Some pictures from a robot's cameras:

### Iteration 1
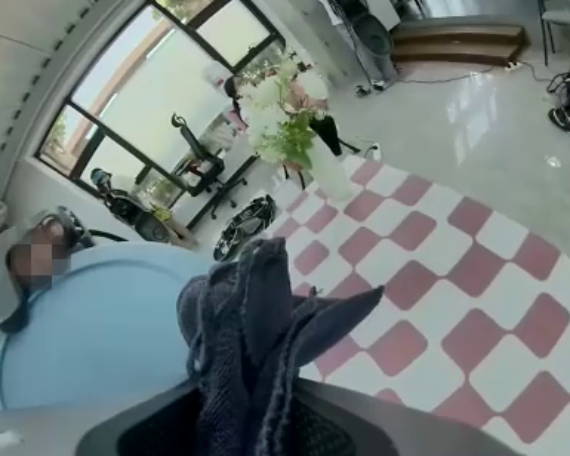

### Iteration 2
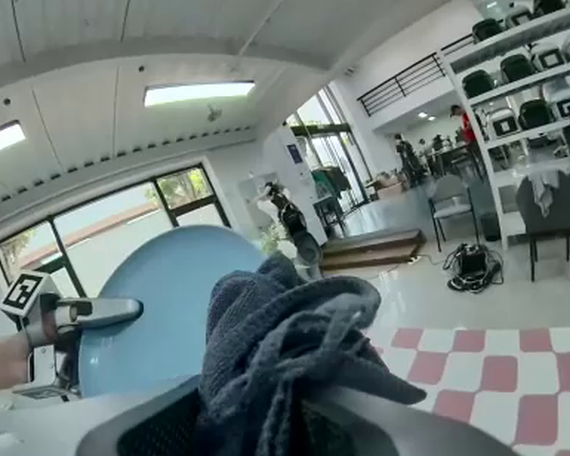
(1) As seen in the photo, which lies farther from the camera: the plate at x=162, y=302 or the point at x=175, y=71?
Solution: point at x=175, y=71
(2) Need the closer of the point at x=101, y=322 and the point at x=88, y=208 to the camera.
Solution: point at x=101, y=322
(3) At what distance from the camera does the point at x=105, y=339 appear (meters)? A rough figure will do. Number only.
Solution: 0.2
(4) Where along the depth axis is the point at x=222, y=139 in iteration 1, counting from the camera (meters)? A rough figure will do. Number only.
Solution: 3.3
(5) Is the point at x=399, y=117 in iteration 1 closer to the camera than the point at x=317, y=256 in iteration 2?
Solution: Yes.
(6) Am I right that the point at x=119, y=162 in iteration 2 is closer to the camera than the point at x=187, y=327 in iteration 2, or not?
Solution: No.
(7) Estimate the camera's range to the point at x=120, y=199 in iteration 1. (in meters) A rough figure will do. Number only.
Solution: 1.9
